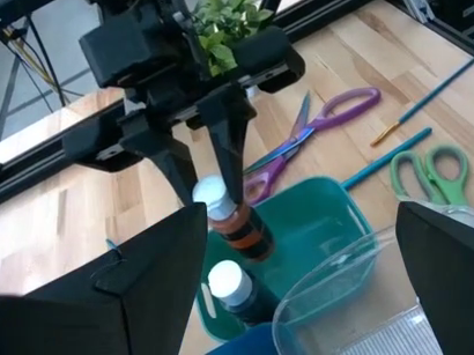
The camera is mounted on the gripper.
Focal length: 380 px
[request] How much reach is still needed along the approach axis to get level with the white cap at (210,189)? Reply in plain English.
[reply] Looks like 14.4 centimeters.
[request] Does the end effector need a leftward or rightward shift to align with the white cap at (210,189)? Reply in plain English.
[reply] Pretty sure it's left.
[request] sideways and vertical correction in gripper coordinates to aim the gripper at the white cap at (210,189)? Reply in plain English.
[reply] Go 5.2 centimeters left and 6.1 centimeters down.
